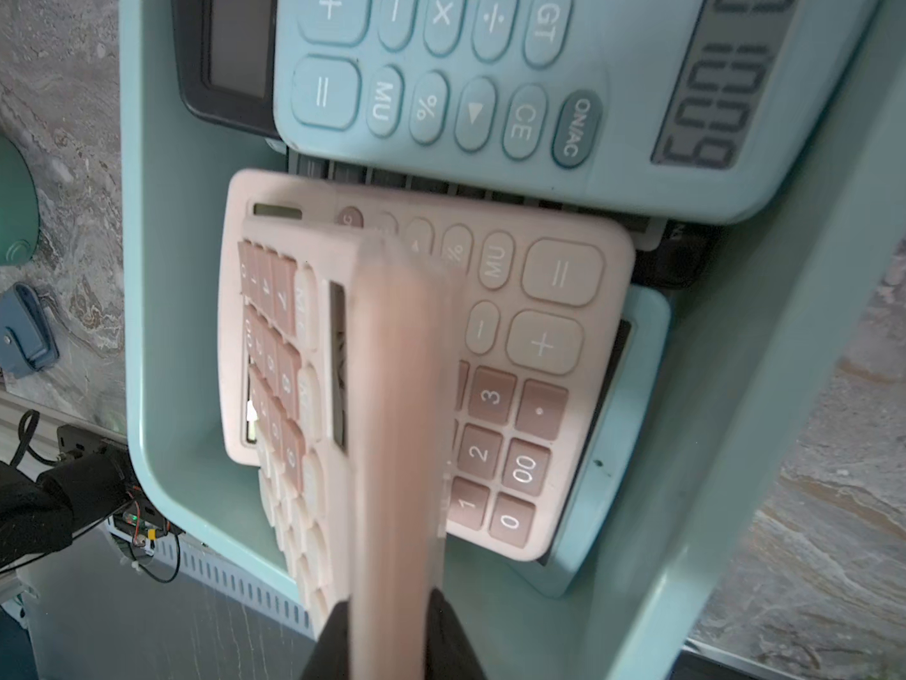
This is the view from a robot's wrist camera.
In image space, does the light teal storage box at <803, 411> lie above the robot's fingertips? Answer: yes
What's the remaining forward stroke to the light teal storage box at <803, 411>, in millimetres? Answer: approx. 17 mm
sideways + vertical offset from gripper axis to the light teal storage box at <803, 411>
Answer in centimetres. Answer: right 8.7 cm and up 4.1 cm
